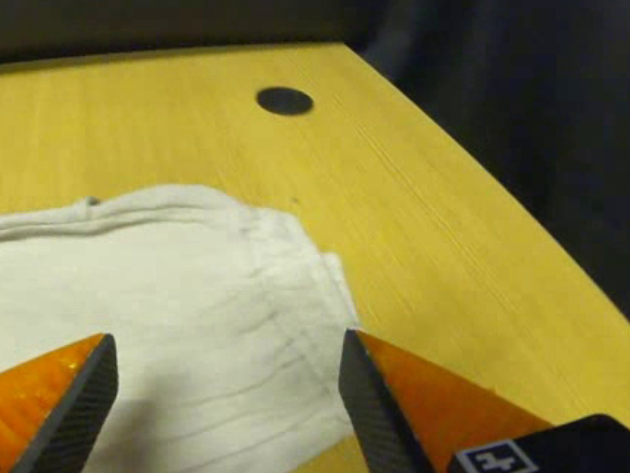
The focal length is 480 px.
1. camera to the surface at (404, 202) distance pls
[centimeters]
33.5
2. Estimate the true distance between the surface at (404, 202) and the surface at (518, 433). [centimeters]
25.4
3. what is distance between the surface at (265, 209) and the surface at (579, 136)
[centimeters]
54.7
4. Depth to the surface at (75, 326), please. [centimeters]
20.5
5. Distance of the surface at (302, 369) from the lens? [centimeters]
22.0
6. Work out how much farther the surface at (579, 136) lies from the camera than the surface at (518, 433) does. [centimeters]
51.5
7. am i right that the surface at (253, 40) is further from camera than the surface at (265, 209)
Yes.
